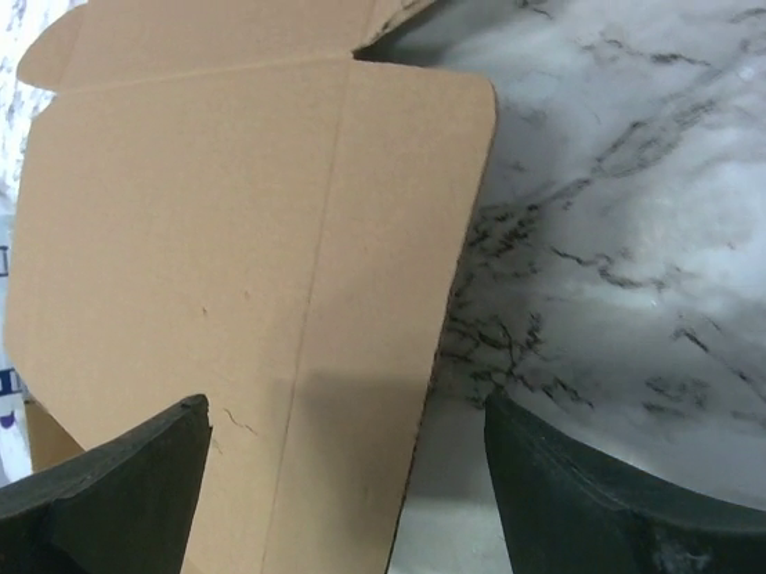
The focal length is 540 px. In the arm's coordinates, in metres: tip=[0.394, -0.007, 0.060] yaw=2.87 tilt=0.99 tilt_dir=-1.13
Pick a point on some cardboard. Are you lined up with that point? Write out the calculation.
Cardboard: pixel (246, 199)
Where the gripper would land if lowered vertically: (345, 407)
Gap right in the image ≈ -0.052 m
Gap up in the image ≈ 0.059 m
Image right, in the arm's axes = (cos(yaw), sin(yaw)) = (cos(2.87), sin(2.87)) = (-0.963, 0.268)
Image up, in the arm's axes = (-sin(yaw), cos(yaw)) = (-0.268, -0.963)
Move = gap right * image right + gap up * image up = -0.052 * (-0.963, 0.268) + 0.059 * (-0.268, -0.963) = (0.034, -0.071) m
Goal = tip + move = (0.394, -0.007) + (0.034, -0.071) = (0.428, -0.078) m
Distance to move = sqrt(0.034^2 + (-0.071)^2) = 0.079 m
Lined up (within 0.02 m)? 0.079 >= 0.02, so no
